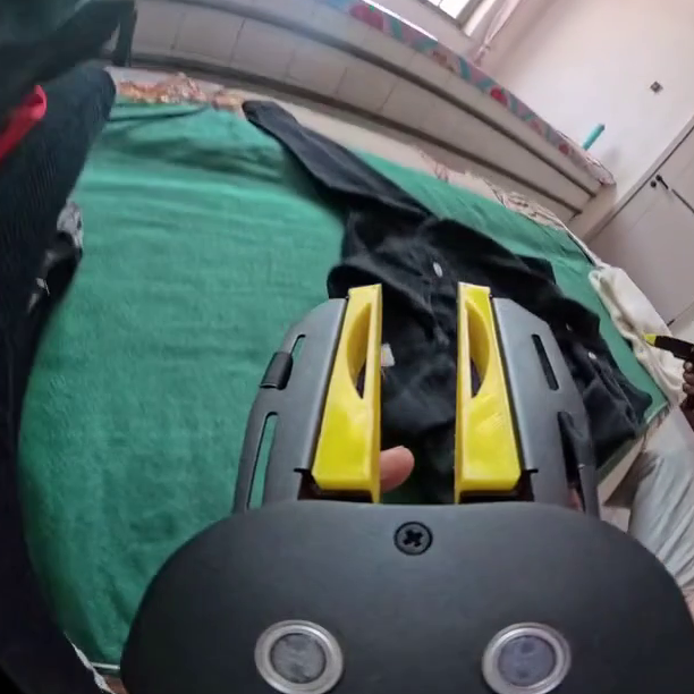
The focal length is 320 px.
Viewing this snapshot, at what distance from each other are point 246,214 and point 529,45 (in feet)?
12.730

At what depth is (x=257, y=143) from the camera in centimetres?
47.0

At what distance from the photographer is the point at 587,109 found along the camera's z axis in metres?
1.740

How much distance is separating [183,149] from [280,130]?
18.0 cm

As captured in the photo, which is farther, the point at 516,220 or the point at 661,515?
the point at 516,220

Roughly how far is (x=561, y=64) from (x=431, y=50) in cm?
247.6

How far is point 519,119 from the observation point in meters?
1.216

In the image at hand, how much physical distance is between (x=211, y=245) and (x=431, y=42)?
1.237 m

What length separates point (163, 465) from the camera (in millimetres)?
216

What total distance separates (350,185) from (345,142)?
28.3 centimetres

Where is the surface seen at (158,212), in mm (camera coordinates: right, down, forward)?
(-237, -148, 335)

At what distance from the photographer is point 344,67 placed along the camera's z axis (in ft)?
2.925

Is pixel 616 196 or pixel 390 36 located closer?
pixel 390 36

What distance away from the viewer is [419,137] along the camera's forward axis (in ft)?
4.053

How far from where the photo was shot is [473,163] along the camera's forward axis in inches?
56.57

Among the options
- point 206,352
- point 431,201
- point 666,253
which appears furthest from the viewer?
point 666,253

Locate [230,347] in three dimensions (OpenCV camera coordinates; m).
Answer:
(-0.107, 0.003, 0.289)

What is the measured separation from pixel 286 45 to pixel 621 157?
2.721m

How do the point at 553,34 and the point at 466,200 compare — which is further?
the point at 553,34

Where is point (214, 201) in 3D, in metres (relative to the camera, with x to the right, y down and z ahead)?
(-0.183, -0.181, 0.380)

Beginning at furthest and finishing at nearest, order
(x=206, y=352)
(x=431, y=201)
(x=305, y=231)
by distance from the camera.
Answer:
(x=431, y=201), (x=305, y=231), (x=206, y=352)

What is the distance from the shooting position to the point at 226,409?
259mm

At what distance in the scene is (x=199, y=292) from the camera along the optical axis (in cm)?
30.5
